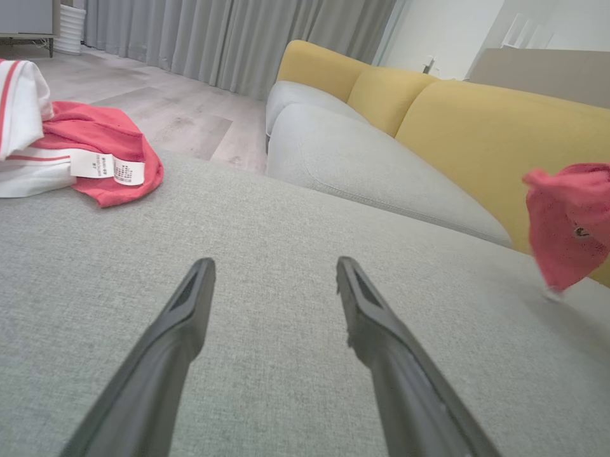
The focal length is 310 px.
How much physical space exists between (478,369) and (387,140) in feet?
3.76

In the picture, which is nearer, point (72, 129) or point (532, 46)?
point (72, 129)

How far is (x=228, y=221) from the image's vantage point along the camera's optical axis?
0.29m

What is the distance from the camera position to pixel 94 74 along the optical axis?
2.14 metres

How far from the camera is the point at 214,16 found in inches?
122.49

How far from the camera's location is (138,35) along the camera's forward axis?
309.5cm

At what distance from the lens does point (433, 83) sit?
1574mm

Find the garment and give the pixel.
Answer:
(597,216)

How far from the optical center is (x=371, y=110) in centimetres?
208.1

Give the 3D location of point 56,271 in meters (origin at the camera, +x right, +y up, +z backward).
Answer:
(-0.153, -0.027, -0.175)

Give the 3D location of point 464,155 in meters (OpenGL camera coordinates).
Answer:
(0.545, 0.250, -1.124)

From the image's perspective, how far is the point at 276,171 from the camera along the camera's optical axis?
923 mm

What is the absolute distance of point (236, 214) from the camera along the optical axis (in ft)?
0.99

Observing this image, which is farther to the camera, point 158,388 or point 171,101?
point 171,101

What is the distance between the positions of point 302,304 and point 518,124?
39.72 inches

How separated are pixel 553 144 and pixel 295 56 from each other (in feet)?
7.45

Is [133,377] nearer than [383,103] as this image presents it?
Yes

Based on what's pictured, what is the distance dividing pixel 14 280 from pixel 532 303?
0.47 metres
